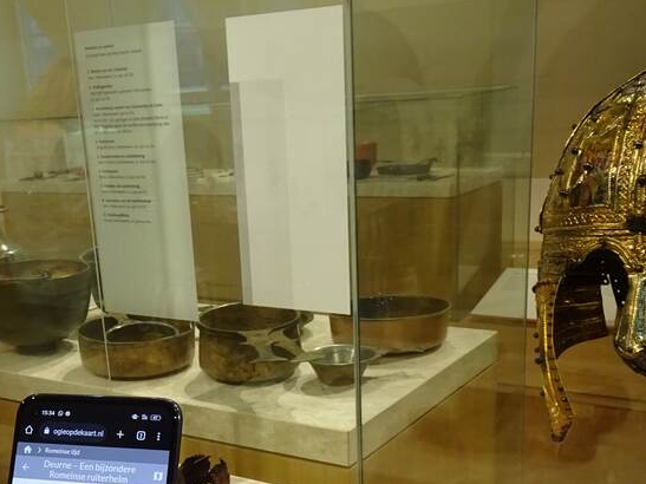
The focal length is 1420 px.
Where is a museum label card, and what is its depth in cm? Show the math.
Position in the image: (292, 157)
Edge pixels: (285, 13), (299, 308)
Size in pixels = sqrt((299 - 285)^2 + (308 - 13)^2) = 295 px
Actual size: about 25.7 cm
Depth = focal length * actual size / size in pixels = 1420 * 25.7 / 295 = 123.7 cm
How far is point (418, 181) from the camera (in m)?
1.356
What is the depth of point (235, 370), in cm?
139.8
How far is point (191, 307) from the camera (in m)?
1.383
